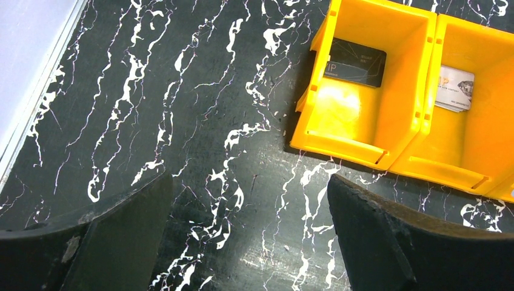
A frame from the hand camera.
If the wrist camera were aimed at the black credit card near (356, 65), which way should it pan to aim at the white credit card near (456, 79), right or left?
=> right
When laying out callouts, which side of the black credit card near (356, 65), left or right, is farther from the gripper?
=> right
If you were aiming the camera, would you swing it right or left to put the white credit card near (456, 79) dead centre?
=> right
